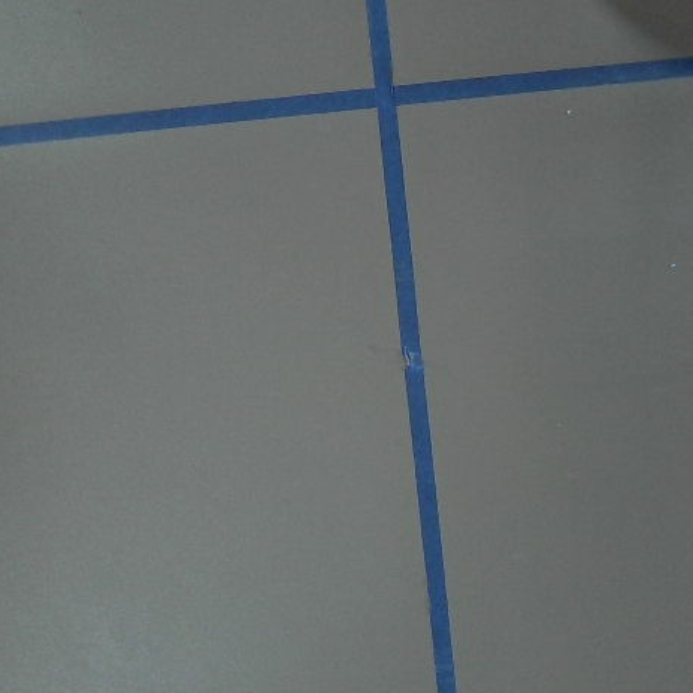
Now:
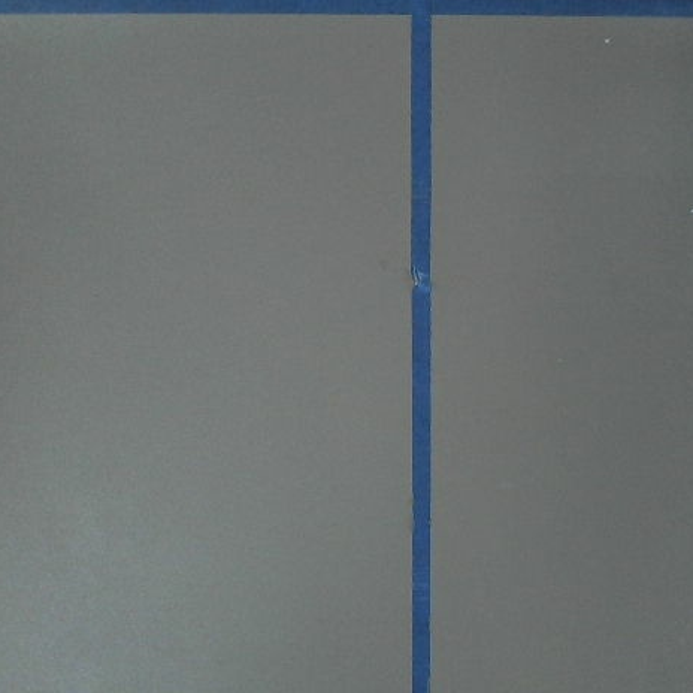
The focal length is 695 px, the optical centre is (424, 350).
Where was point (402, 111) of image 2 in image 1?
[378, 199]
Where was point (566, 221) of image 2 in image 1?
[549, 288]
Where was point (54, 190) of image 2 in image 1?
[48, 309]
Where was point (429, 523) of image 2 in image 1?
[445, 603]
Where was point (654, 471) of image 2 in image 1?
[668, 527]
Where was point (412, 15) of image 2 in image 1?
[378, 108]
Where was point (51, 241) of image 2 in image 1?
[48, 358]
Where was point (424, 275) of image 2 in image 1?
[415, 355]
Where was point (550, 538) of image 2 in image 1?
[570, 606]
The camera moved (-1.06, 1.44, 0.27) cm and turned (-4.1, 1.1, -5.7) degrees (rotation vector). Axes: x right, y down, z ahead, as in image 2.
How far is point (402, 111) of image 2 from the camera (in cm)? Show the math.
Same point in image 1: (378, 199)
Lens distortion: small
Without the rotation = (378, 199) rotated by (4.1, -1.1, 5.7) degrees = (382, 141)
Shift in y = 141 - 111 = 30 px
Pixels from centre = 141 - 350 = -209 px
Depth = (focal length · move down - pixels from centre · move ahead) / shift = (695 · 1.44 - (-209) · 0.27) / 30 = (1000.8 - (-56.43)) / 30 = 1057.23 / 30 = 35.2 cm
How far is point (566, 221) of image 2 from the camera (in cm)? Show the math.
Same point in image 1: (549, 288)
Lens distortion: small
Without the rotation = (549, 288) rotated by (4.1, -1.1, 5.7) degrees = (544, 250)
Shift in y = 250 - 221 = 29 px
Pixels from centre = 250 - 350 = -100 px
Depth = (focal length · move down - pixels from centre · move ahead) / shift = (695 · 1.44 - (-100) · 0.27) / 29 = (1000.8 - (-27)) / 29 = 1027.8 / 29 = 35.4 cm
